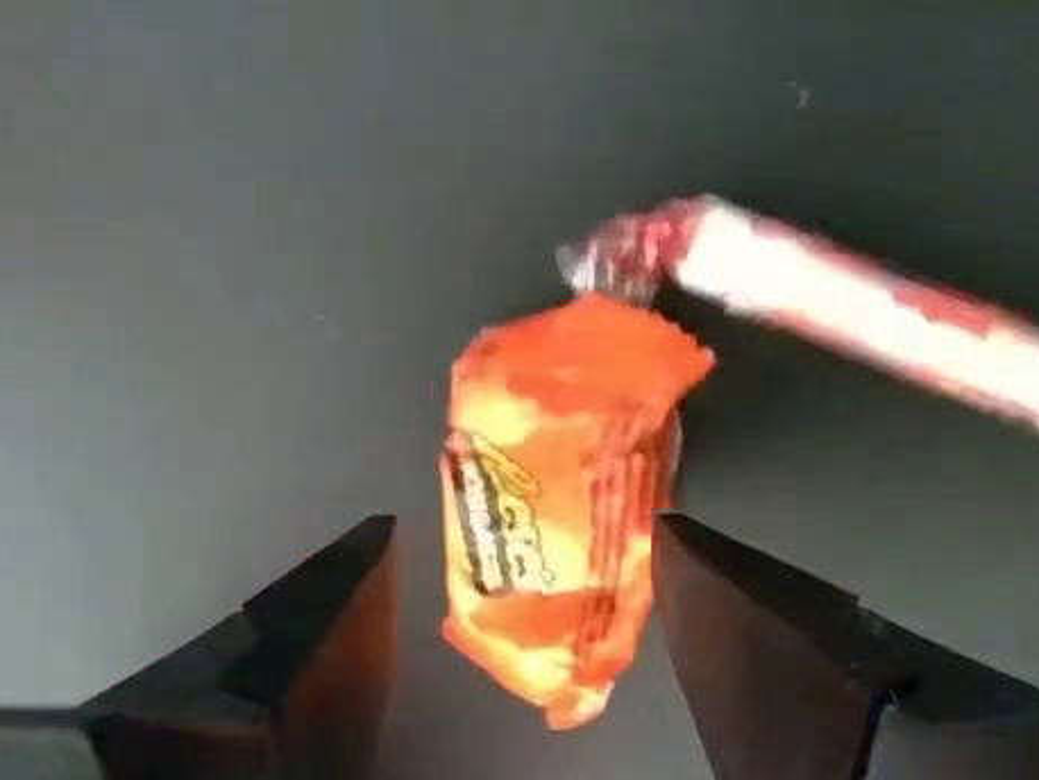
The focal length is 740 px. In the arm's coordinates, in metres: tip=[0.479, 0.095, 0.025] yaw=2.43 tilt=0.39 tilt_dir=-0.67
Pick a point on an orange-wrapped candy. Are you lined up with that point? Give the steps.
Orange-wrapped candy: pixel (550, 522)
Going straight down, the gripper lands at: (544, 545)
Gap right in the image: about 0.001 m
Gap up in the image: about 0.003 m
Image right, in the arm's axes = (cos(yaw), sin(yaw)) = (cos(2.43), sin(2.43)) = (-0.757, 0.653)
Image up, in the arm's axes = (-sin(yaw), cos(yaw)) = (-0.653, -0.757)
Move = gap right * image right + gap up * image up = 0.001 * (-0.757, 0.653) + 0.003 * (-0.653, -0.757) = (-0.003, -0.002) m
New position = tip + move = (0.479, 0.095) + (-0.003, -0.002) = (0.476, 0.093) m
Length of the move = sqrt((-0.003)^2 + (-0.002)^2) = 0.004 m
Lined up (within 0.02 m)? 0.004 < 0.02, so yes
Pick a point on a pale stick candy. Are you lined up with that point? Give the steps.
Pale stick candy: pixel (901, 329)
Going straight down, the gripper lands at: (544, 545)
Gap right in the image: about 0.043 m
Gap up in the image: about 0.034 m
Image right, in the arm's axes = (cos(yaw), sin(yaw)) = (cos(2.43), sin(2.43)) = (-0.757, 0.653)
Image up, in the arm's axes = (-sin(yaw), cos(yaw)) = (-0.653, -0.757)
Move = gap right * image right + gap up * image up = 0.043 * (-0.757, 0.653) + 0.034 * (-0.653, -0.757) = (-0.055, 0.002) m
New position = tip + move = (0.479, 0.095) + (-0.055, 0.002) = (0.424, 0.097) m
Length of the move = sqrt((-0.055)^2 + 0.002^2) = 0.055 m
Lined up (within 0.02 m)? 0.055 >= 0.02, so no
